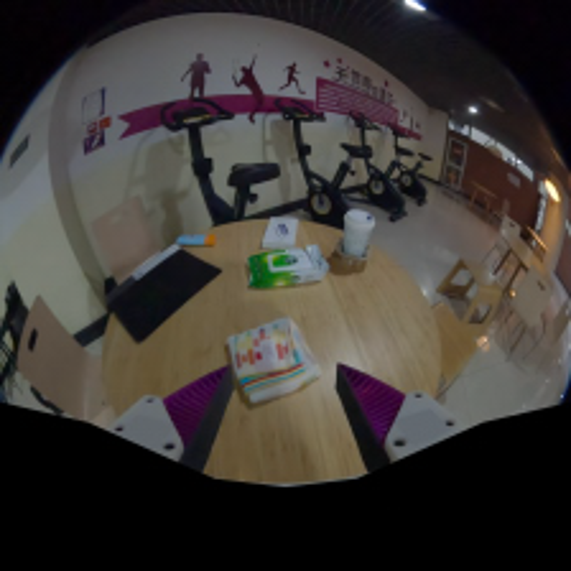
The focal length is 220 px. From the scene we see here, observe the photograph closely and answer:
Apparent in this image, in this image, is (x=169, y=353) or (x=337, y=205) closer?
(x=169, y=353)

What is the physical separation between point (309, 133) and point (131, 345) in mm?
2802

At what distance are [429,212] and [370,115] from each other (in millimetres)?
2000

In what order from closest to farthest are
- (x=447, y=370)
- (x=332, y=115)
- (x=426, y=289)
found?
(x=447, y=370)
(x=426, y=289)
(x=332, y=115)

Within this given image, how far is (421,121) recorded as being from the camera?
156.04 inches

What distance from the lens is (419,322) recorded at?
0.50 metres

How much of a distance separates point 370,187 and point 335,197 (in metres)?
1.37

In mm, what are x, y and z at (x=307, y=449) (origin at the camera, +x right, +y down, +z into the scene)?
(36, 276, 295)

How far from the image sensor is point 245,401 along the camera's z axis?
362 mm

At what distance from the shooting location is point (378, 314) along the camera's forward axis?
52.4cm

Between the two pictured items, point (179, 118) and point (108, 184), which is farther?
point (108, 184)

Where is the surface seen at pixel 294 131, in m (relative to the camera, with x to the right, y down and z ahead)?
(0.088, -1.536, 1.850)

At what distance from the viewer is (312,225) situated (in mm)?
848

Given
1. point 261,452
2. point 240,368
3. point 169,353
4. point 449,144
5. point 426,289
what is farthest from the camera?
point 449,144

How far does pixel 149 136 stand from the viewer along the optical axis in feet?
4.04

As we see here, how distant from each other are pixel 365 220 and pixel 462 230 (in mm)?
3766

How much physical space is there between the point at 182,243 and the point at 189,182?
1.45 metres

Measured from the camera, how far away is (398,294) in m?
0.58

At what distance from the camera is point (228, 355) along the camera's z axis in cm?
43.3

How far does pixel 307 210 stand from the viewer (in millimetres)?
2848

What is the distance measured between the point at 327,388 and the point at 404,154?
309.0 centimetres

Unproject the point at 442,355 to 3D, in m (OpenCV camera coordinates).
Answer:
(0.720, 0.326, 0.797)

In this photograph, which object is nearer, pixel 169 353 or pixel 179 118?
pixel 169 353
